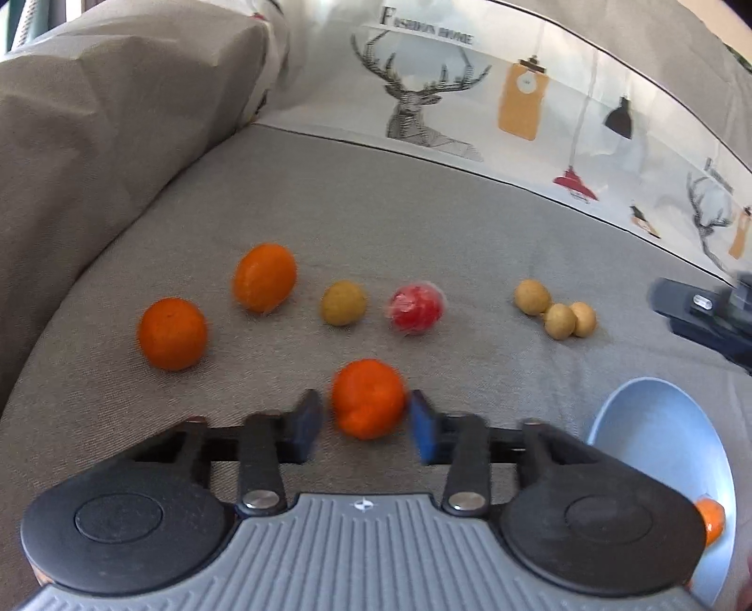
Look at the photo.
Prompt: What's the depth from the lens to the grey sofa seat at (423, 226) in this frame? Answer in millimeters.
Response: 289 millimeters or so.

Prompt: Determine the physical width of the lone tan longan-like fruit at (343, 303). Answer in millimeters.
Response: Best guess: 27 millimeters.

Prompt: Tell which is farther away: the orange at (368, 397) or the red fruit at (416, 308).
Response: The red fruit sits farther back.

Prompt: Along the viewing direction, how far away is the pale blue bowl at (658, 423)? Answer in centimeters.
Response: Close to 18.8 centimeters.

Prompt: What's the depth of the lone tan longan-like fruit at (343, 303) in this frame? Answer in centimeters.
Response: Somewhere near 19.9 centimeters.

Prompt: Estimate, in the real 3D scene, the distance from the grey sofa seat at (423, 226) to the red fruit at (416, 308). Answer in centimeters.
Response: Just about 11.6 centimeters.

